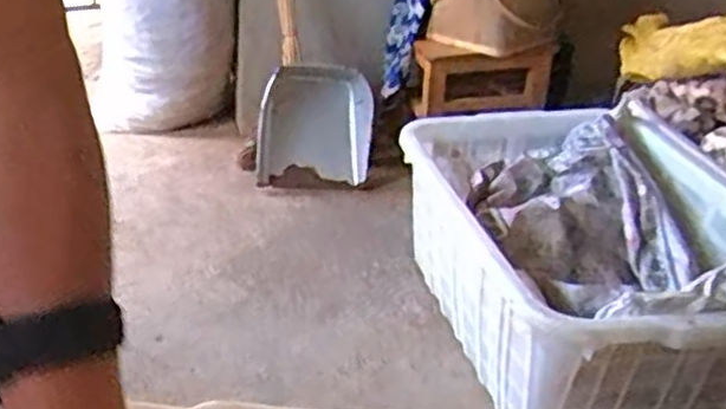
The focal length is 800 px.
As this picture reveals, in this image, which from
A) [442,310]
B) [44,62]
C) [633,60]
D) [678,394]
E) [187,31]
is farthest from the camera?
[187,31]

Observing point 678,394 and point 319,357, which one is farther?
point 319,357

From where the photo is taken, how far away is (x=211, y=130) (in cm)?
208.3

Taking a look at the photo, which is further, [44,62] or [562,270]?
[562,270]

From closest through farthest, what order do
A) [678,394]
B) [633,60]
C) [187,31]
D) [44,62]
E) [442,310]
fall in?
[44,62]
[678,394]
[442,310]
[633,60]
[187,31]

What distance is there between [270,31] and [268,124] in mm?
241

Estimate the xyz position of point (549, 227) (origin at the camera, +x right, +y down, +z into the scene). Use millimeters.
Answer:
(282, 37, 1345)

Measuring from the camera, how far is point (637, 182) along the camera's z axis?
139.6 cm

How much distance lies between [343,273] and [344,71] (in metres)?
0.504

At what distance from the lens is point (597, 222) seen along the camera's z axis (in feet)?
4.555

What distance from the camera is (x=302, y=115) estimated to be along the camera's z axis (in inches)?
72.81

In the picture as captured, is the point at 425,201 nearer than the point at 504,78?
Yes

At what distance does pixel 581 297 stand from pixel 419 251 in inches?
15.07

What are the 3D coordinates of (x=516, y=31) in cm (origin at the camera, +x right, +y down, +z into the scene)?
(29.0, -34.4, 168.6)

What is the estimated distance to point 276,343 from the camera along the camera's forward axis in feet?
4.448

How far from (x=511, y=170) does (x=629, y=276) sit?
0.892 ft

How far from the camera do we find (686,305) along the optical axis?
42.02 inches

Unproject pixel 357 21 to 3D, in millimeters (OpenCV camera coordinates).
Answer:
(-21, -418, 1867)

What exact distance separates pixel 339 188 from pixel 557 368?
846mm

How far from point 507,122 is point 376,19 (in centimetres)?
47.2

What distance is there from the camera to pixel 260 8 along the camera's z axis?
1891mm

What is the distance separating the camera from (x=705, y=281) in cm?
115.7

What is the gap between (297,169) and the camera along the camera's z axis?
1.860m
